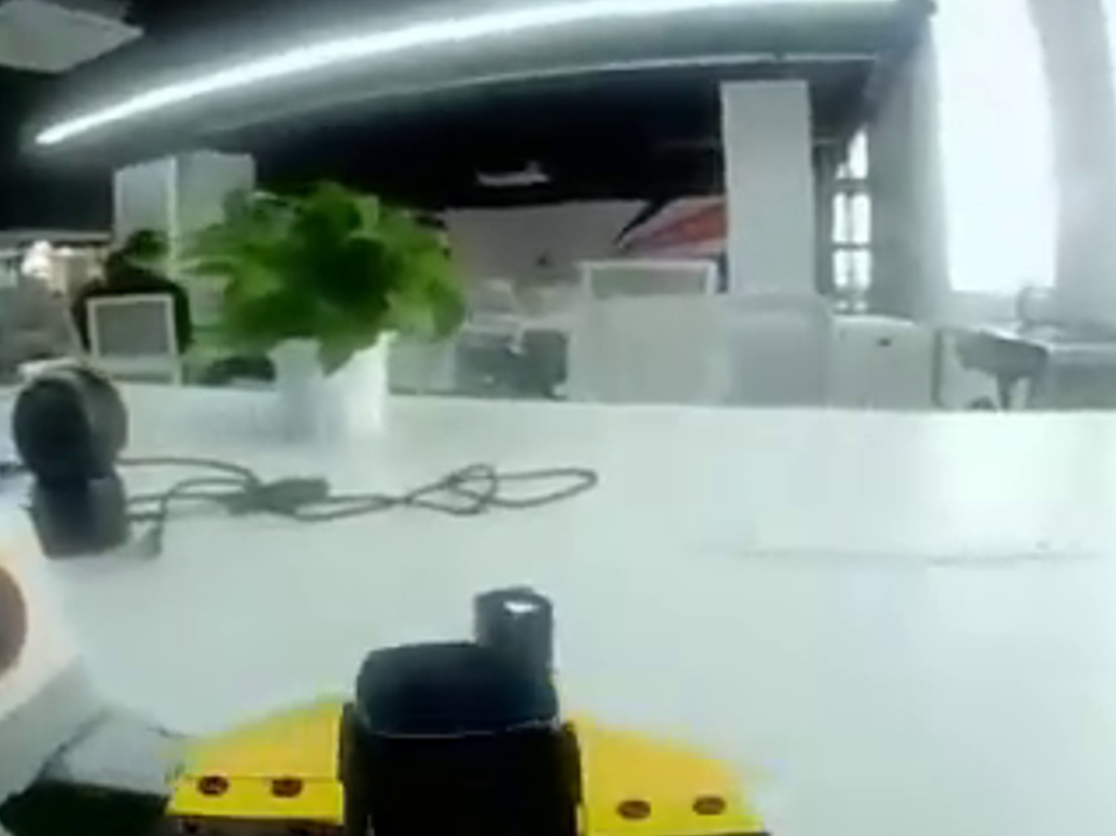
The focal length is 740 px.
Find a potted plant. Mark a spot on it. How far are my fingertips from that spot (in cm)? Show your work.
Where the fingertips would meet: at (551, 668), depth ≈ 12.8 cm
Potted plant: at (327, 271), depth ≈ 83.7 cm
Forward = object depth − fingertip depth = 83.7 − 12.8 = 70.9 cm
Right of the fingertips ≈ -19.8 cm
Down from the fingertips ≈ -16.5 cm
Straight-line distance = √(forward² + right² + down²) = √(70.9² + (-19.8)² + (-16.5)²) = 75.4 cm
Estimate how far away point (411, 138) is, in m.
5.07
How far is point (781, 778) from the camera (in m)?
0.24
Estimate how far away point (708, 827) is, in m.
0.07
